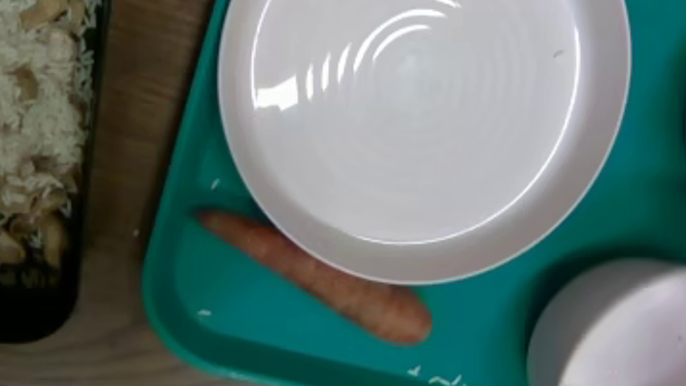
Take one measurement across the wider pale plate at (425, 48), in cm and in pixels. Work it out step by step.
True size ≈ 18.7 cm
Edges: (220, 71), (629, 71)
Size in the image = 629 - 220 = 409 px
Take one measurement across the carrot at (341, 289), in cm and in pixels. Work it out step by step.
True size ≈ 11.4 cm
Edges: (208, 230), (429, 328)
Size in the image = √((429 - 208)² + (328 - 230)²) = 242 px
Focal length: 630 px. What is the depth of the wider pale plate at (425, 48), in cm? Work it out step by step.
Distance from the camera = focal length · true size / size in the image = 630 · 18.7 / 409 = 28.8 cm
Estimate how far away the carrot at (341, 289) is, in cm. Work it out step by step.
Distance from the camera = focal length · true size / size in the image = 630 · 11.4 / 242 = 29.7 cm
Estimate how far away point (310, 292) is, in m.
0.29
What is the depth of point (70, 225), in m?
0.28
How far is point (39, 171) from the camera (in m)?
0.27
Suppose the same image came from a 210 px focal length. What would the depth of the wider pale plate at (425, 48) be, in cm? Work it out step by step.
Distance from the camera = focal length · true size / size in the image = 210 · 18.7 / 409 = 9.6 cm
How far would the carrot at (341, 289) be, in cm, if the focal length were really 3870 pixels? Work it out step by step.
Distance from the camera = focal length · true size / size in the image = 3870 · 11.4 / 242 = 182.3 cm
